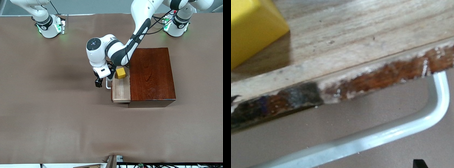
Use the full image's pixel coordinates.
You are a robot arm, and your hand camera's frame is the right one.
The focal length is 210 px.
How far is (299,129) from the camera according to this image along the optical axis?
26.1 cm

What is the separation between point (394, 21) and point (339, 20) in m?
0.04

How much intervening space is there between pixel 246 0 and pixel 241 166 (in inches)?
9.24

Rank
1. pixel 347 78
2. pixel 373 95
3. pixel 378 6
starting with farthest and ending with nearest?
pixel 373 95, pixel 378 6, pixel 347 78

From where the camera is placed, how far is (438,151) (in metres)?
0.26

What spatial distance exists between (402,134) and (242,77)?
0.13 m

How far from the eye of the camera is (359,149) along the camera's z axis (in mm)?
122

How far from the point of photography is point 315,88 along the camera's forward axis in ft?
0.29

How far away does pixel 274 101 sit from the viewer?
89 millimetres

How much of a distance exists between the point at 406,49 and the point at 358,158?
200 mm

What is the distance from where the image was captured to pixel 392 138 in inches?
5.09

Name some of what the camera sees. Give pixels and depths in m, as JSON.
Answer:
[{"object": "handle bar", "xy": [367, 138], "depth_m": 0.122}]

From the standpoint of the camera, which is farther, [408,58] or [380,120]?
[380,120]

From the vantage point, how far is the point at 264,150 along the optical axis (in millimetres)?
262

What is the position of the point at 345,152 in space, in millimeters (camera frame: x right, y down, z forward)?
(2, 40, 121)

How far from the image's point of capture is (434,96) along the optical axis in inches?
4.97

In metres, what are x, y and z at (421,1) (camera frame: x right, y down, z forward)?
(0.066, -0.069, 0.171)

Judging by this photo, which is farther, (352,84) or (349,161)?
(349,161)
